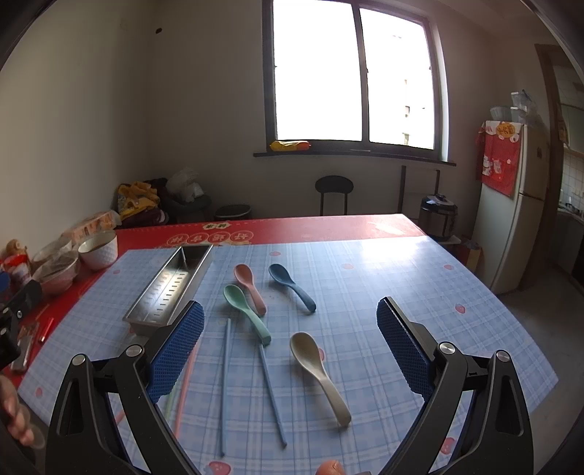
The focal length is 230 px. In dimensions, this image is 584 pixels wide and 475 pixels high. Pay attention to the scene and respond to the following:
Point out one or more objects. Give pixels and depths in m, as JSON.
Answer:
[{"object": "beige spoon", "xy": [318, 369], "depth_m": 0.254}]

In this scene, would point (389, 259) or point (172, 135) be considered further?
point (172, 135)

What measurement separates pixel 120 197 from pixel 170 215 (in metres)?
0.321

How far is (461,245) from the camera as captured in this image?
52.71 inches

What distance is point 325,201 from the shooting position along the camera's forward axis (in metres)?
1.465

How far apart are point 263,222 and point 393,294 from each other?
0.506 meters

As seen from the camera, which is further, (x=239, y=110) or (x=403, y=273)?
(x=239, y=110)

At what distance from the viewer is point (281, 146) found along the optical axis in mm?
1342

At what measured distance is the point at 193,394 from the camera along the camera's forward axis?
0.742 feet

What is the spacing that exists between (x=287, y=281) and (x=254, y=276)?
0.082 m

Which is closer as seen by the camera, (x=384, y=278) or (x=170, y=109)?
(x=384, y=278)

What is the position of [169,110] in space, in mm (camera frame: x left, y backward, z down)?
(817, -1202, -911)

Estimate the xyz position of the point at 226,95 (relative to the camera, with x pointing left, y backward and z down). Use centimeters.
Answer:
(39.6, -120.6, -95.5)

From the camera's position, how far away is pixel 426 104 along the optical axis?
1329mm

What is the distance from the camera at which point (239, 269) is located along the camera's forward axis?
47.5 centimetres

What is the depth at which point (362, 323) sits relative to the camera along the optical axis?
0.338 meters

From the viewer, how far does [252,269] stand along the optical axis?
507 mm

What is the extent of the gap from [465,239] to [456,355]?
198.2 centimetres
